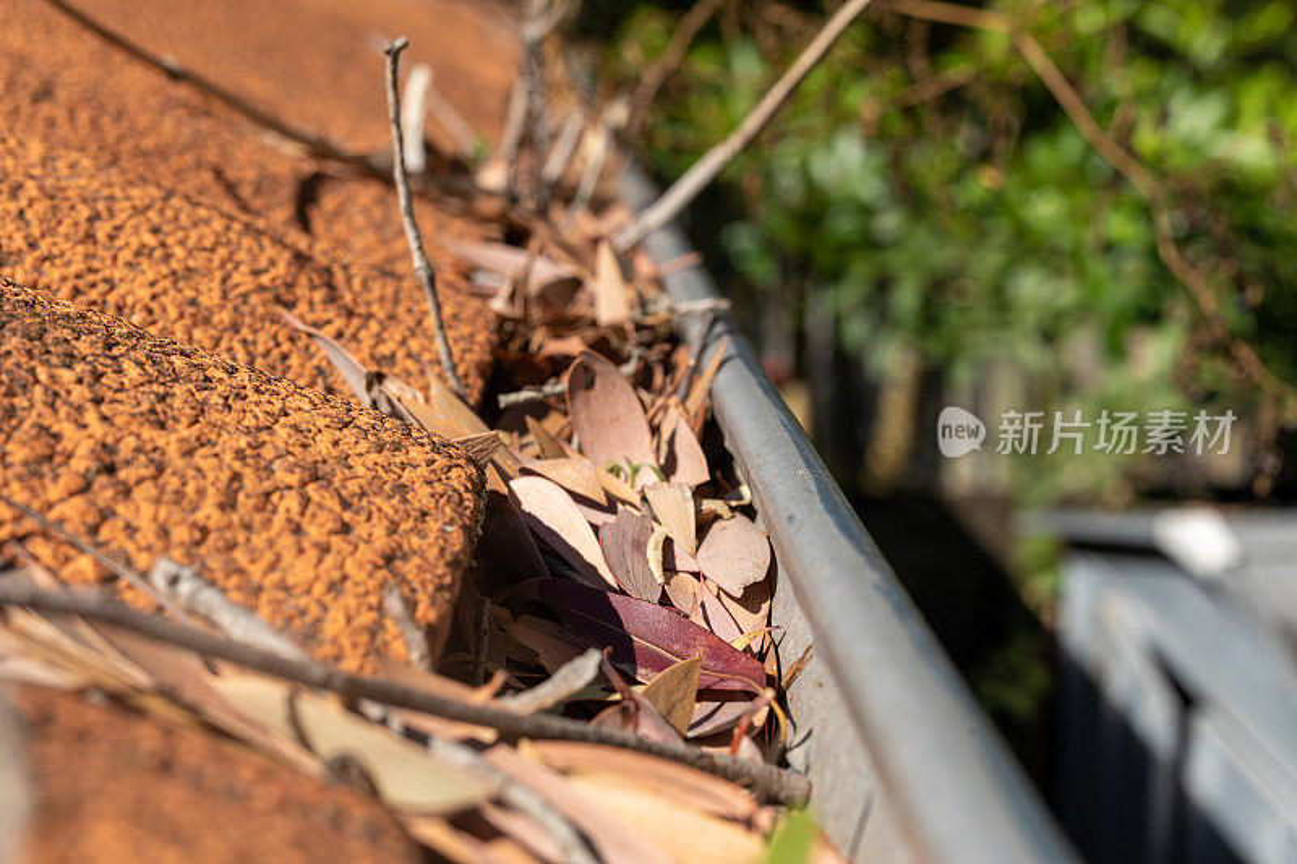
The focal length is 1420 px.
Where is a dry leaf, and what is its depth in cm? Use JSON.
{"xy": [360, 744], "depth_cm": 35.8}
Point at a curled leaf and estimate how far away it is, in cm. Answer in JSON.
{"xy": [646, 634], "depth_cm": 45.1}
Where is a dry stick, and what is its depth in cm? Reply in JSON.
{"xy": [409, 221], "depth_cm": 52.4}
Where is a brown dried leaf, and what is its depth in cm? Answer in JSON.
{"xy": [652, 775], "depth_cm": 38.4}
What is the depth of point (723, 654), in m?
0.44
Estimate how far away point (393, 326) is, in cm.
55.5
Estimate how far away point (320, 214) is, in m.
0.68
